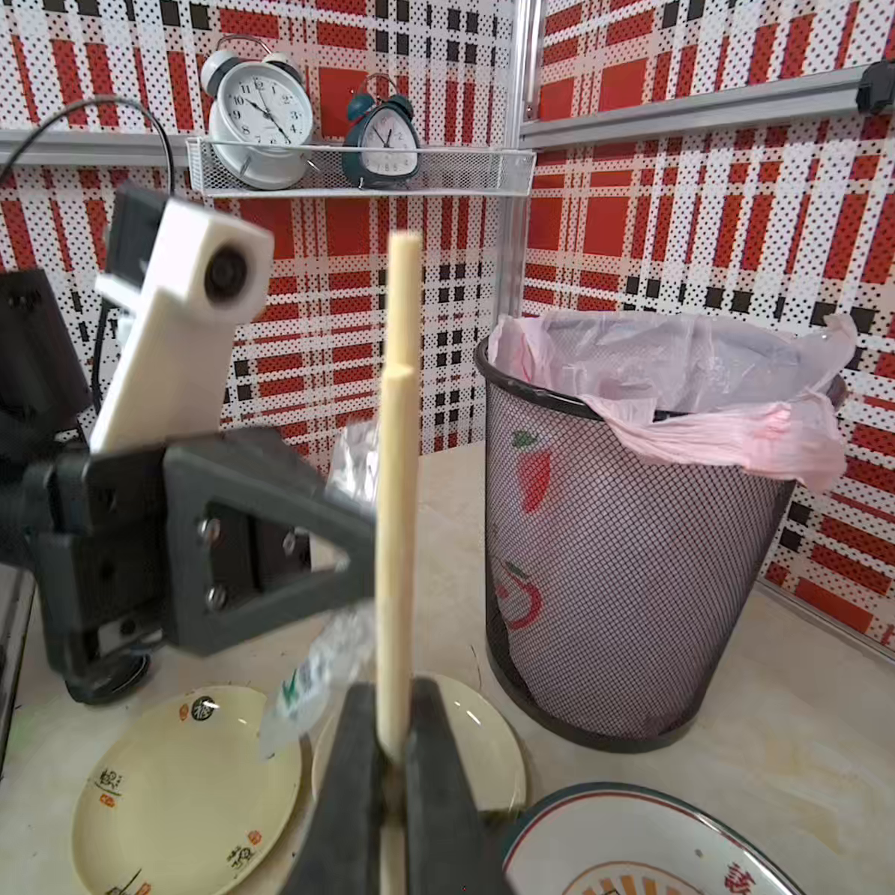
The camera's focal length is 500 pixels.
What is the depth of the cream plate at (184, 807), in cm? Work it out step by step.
Physical size ≈ 15.0 cm
Edges: (83, 790), (297, 790)
Apparent size = 297 - 83 = 214 px
Distance = focal length · physical size / apparent size = 500 · 15.0 / 214 = 35.0 cm
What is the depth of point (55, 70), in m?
0.52
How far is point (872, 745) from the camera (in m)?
0.40
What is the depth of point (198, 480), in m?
0.16
